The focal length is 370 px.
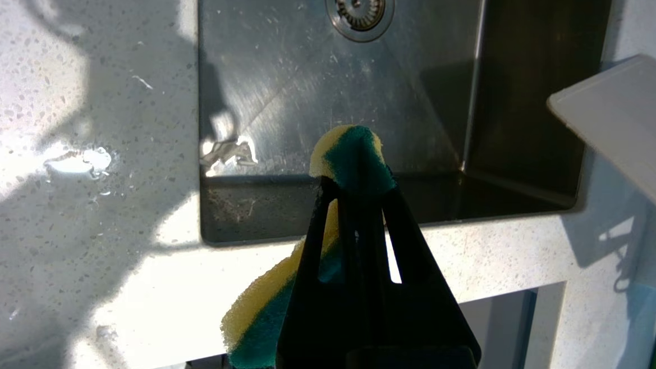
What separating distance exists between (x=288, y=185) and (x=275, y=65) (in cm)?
16.6

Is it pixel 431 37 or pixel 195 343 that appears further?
pixel 431 37

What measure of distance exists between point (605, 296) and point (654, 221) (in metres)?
0.138

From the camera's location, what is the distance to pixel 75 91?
24.4 centimetres

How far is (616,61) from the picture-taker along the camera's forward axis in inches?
17.65

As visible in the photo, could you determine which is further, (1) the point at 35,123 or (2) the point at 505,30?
(2) the point at 505,30

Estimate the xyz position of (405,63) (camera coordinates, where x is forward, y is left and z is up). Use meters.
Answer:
(0.585, -0.124, 0.195)

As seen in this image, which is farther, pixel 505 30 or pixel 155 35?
pixel 505 30

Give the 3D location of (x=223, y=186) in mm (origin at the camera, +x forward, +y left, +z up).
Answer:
(476, 137, -2)

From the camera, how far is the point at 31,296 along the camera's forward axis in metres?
0.254

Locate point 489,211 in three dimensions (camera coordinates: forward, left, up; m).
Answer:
(0.443, -0.196, -0.033)

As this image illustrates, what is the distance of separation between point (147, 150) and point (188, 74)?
65 millimetres

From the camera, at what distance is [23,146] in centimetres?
23.8

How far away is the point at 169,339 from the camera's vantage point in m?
0.297

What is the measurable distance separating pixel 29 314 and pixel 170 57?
21.1 cm

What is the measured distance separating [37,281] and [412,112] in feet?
1.715

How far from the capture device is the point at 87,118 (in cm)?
24.9

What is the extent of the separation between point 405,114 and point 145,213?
1.436ft

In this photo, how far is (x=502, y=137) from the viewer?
575mm

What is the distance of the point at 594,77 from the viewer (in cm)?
43.6

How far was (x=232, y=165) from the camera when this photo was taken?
492mm
